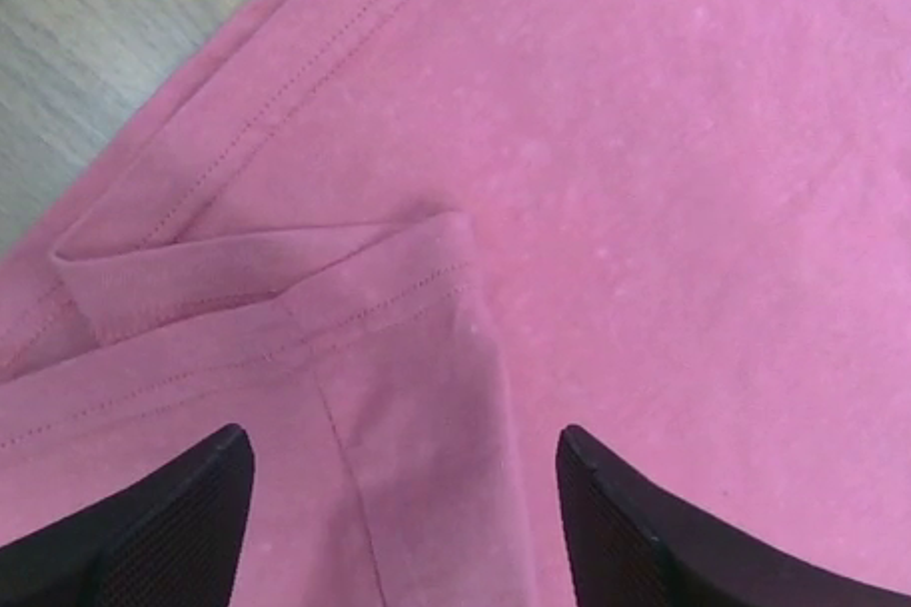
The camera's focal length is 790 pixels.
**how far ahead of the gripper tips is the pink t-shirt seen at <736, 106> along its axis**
4.8 inches

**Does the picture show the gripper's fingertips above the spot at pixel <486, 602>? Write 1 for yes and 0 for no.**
1

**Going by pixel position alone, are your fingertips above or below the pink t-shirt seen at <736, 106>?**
below

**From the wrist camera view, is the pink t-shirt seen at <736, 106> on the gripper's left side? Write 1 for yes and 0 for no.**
0

